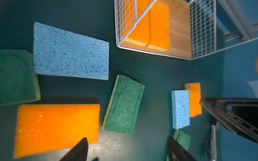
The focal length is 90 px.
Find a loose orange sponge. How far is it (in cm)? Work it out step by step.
Position in the image: (57, 127)
Endpoints: (56, 104), (56, 150)
Span in pixels = 150 - 104 = 46 px
Physical span ≈ 7.3 cm
Distance from the camera = focal length · physical span / span in pixels = 90 · 7.3 / 46 = 14.3 cm
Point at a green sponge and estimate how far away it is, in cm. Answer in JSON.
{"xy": [124, 104], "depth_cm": 19.8}
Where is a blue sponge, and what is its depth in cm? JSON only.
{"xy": [70, 57], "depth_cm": 15.9}
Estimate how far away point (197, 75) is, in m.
0.374
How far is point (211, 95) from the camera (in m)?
0.431
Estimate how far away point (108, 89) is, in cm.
20.3
